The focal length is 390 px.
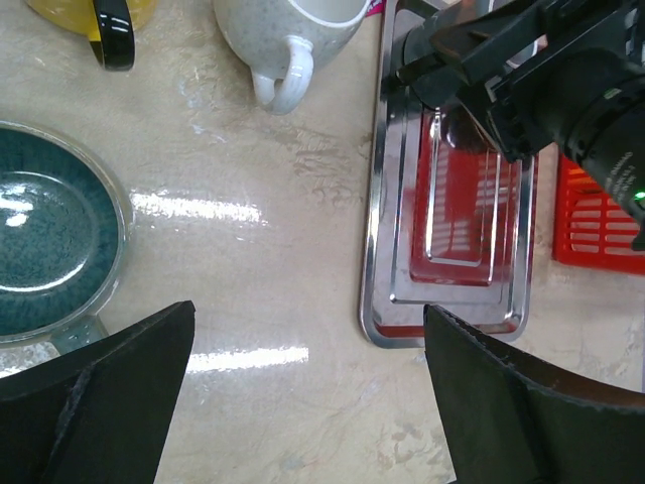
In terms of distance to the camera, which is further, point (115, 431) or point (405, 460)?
point (405, 460)

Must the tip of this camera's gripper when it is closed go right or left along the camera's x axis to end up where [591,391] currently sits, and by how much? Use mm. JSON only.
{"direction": "right", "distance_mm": 55}

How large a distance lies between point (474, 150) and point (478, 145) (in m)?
0.010

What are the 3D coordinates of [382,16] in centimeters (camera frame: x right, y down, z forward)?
(5.0, -21.3, 36.3)

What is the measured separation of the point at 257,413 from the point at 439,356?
22.2cm

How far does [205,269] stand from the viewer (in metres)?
0.282

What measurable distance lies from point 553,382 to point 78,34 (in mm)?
300

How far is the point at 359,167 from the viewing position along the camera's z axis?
1.161 ft

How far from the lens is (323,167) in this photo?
33.3 cm

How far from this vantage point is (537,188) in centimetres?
49.4

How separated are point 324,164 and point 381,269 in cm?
11.0

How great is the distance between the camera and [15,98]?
0.223 metres

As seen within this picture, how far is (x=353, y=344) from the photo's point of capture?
13.86 inches

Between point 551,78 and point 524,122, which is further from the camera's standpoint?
point 524,122

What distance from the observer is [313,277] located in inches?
12.99

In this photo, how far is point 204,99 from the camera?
0.919ft

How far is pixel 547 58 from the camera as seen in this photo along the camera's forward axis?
0.234 metres

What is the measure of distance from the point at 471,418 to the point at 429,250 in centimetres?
31.2

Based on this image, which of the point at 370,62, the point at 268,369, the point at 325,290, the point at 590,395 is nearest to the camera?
the point at 590,395

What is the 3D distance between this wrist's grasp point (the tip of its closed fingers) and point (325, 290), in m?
0.188

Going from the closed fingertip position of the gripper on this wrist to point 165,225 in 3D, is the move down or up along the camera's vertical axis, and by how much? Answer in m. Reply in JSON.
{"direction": "up", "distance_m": 0.038}

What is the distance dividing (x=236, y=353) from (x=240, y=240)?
0.085 m

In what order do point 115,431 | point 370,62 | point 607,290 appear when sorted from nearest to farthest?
point 115,431 → point 370,62 → point 607,290

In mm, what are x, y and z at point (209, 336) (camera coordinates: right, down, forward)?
(-87, 66, 283)

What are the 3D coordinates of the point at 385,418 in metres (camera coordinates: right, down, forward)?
(0.054, 0.165, 0.373)

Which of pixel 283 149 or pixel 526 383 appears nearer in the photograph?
pixel 526 383

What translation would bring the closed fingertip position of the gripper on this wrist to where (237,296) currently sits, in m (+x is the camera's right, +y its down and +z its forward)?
(-0.060, 0.014, 0.146)
